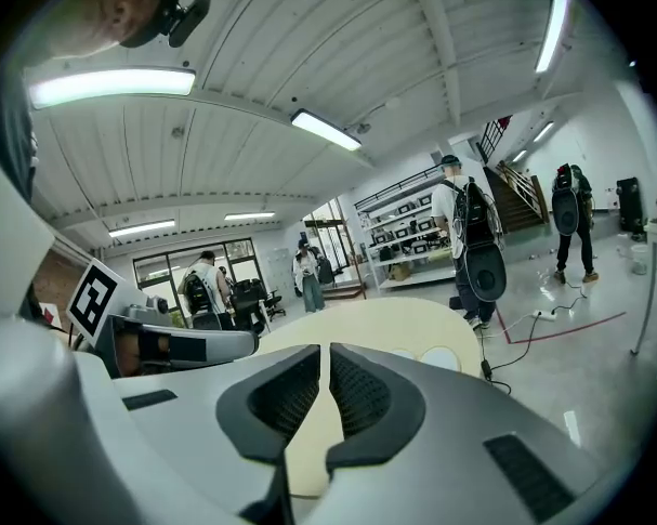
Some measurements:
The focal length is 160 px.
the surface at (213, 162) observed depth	1814 millimetres.
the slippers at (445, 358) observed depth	316 millimetres.
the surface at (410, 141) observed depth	2667 millimetres.
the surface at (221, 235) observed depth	4124 millimetres.
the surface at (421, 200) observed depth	2609 millimetres.
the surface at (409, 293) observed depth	2818 millimetres.
